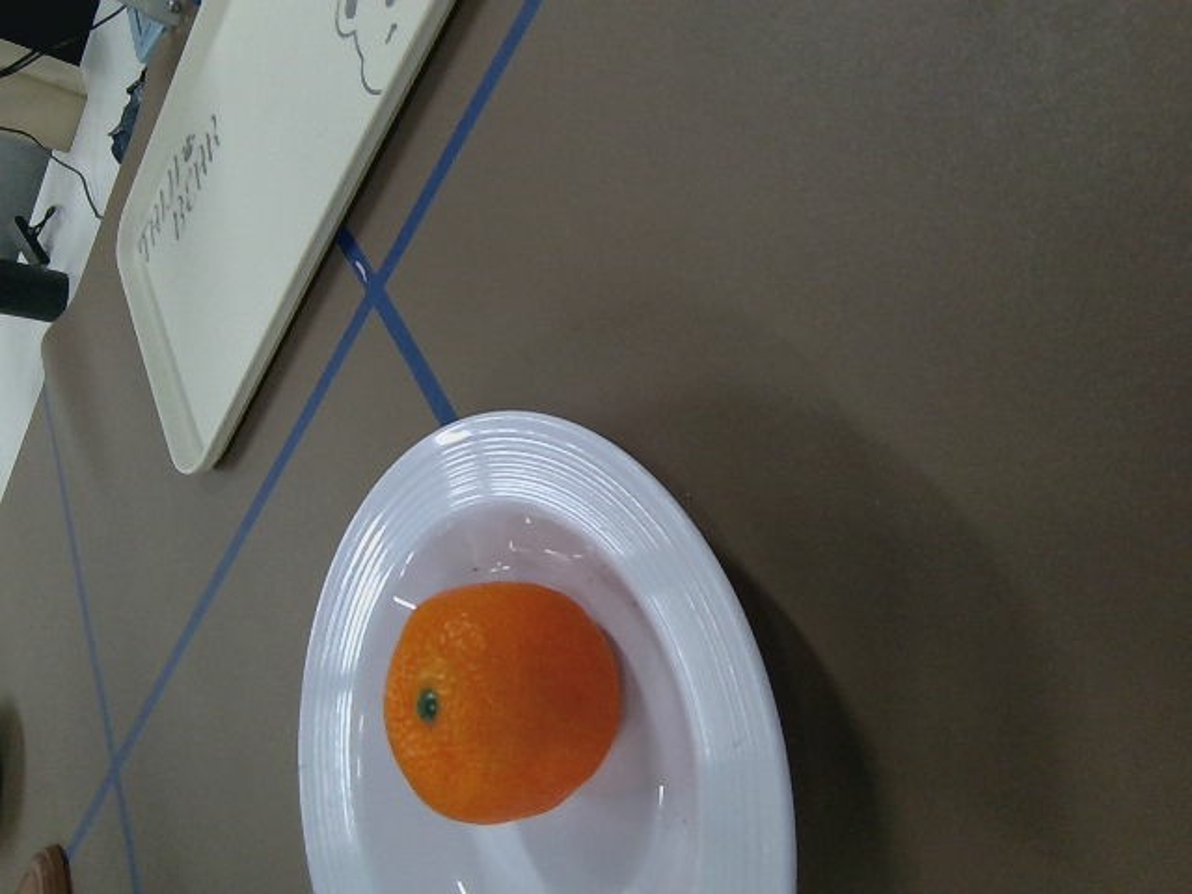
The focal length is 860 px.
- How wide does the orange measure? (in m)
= 0.070
